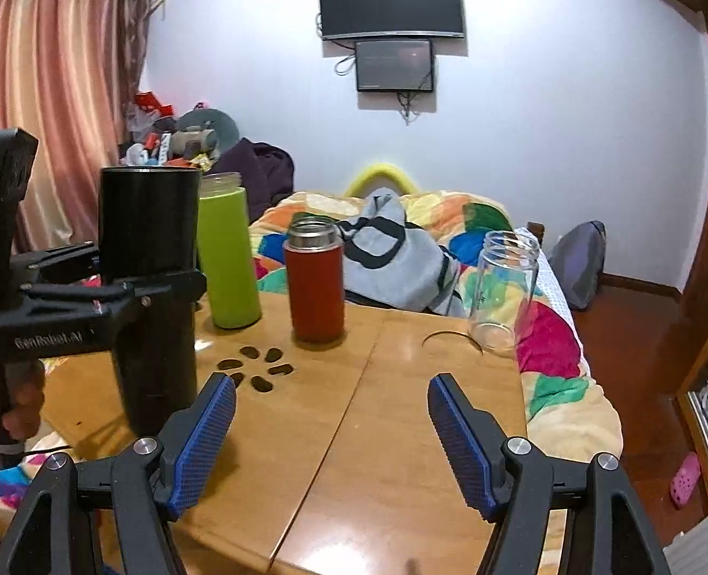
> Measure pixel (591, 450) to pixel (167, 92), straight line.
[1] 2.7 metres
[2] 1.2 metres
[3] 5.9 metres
[1] 2.7 metres
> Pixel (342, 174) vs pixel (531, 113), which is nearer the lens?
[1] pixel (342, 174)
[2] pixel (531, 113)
[2] pixel (531, 113)
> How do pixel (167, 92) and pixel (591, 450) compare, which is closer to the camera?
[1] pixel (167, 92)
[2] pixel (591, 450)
[2] pixel (591, 450)
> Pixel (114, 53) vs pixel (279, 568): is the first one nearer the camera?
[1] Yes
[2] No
[2] No
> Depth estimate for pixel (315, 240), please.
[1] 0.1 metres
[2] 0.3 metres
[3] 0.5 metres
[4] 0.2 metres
[2] 0.3 metres
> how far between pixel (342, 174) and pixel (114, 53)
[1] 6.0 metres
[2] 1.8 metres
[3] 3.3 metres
[2] 1.8 metres
